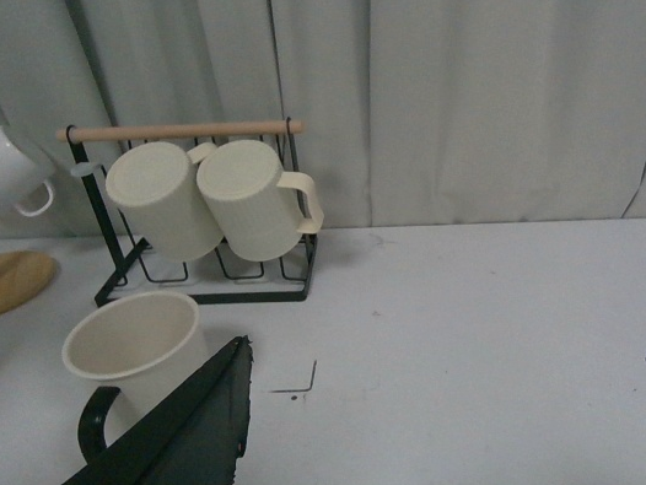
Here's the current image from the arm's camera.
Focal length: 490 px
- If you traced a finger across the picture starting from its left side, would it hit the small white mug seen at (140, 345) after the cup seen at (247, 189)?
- No.
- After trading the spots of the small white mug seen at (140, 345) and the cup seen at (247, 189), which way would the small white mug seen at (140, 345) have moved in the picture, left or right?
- Right.
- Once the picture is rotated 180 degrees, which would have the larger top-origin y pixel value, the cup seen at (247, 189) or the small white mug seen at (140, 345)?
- The cup.
